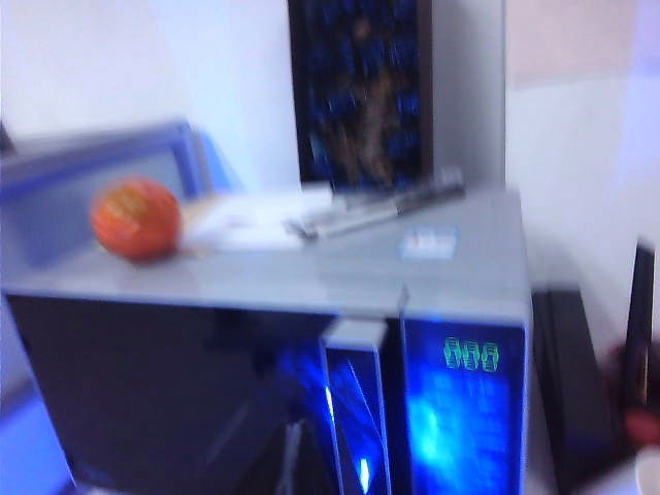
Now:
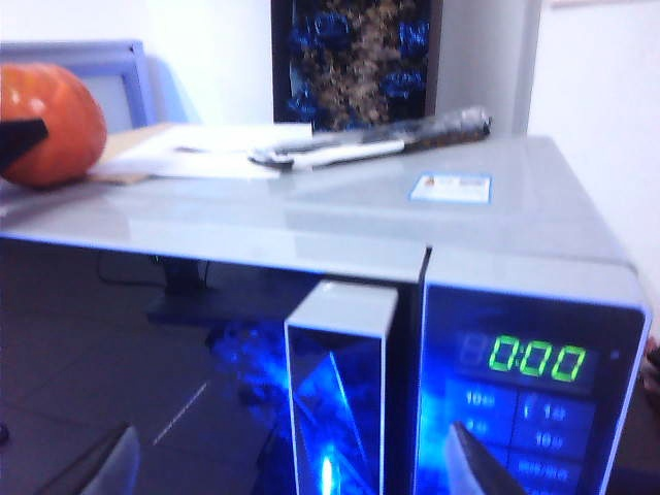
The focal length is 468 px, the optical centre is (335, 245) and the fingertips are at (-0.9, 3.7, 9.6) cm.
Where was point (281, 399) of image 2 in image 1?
[321, 395]
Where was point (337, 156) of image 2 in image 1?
[349, 224]
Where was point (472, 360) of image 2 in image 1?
[436, 362]
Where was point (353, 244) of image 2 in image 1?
[359, 292]
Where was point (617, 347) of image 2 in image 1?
[513, 349]
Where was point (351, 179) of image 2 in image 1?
[360, 240]
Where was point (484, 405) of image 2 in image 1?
[446, 389]
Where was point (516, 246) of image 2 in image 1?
[461, 287]
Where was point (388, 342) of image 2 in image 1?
[381, 354]
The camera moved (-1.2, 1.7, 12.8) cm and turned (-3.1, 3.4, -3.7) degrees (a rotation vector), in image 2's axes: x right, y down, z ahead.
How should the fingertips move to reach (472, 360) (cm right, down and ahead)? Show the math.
In image 1: (436, 362)
Lens distortion: small
Corrected for the turn = (436, 362) rotated by (3.1, -3.4, 3.7) degrees = (399, 340)
Parallax in x = 399 - 472 = -73 px
Pixels from centre = 399 - 335 = 64 px
Depth = (focal length * move right - pixels from centre * move ahead) / parallax = (468 * (-1.2) - 64 * 12.8) / (-73) = (-561.6 - 819.2) / (-73) = -1380.8 / (-73) = 18.9 cm
Right of the camera = (x - centre x) * depth / focal length = (472 - 335) * 18.9 / 468 = 5.5 cm
Down from the camera = (y - centre y) * depth / focal length = (360 - 245) * 18.9 / 468 = 4.6 cm
Offset = (right, down, depth) - fingertips = (5.5, 4.6, 18.9) - (-0.9, 3.7, 9.6) = (6.4, 0.9, 9.3) cm
If I closed now, would that point be between the fingertips? no
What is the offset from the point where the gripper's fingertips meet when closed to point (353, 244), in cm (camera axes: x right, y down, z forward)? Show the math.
In image 1: (359, 292)
Lens distortion: small
Corrected for the turn = (359, 292) rotated by (3.1, -3.4, 3.7) degrees = (329, 267)
Parallax in x = 329 - 353 = -24 px
Pixels from centre = 329 - 335 = -6 px
Depth = (focal length * move right - pixels from centre * move ahead) / parallax = (468 * (-1.2) - (-6) * 12.8) / (-24) = (-561.6 - (-76.8)) / (-24) = -484.8 / (-24) = 20.2 cm
Right of the camera = (x - centre x) * depth / focal length = (353 - 335) * 20.2 / 468 = 0.8 cm
Down from the camera = (y - centre y) * depth / focal length = (244 - 245) * 20.2 / 468 = 0.0 cm
Offset = (right, down, depth) - fingertips = (0.8, 0.0, 20.2) - (-0.9, 3.7, 9.6) = (1.7, -3.7, 10.6) cm
If I closed now, would that point be between the fingertips? no
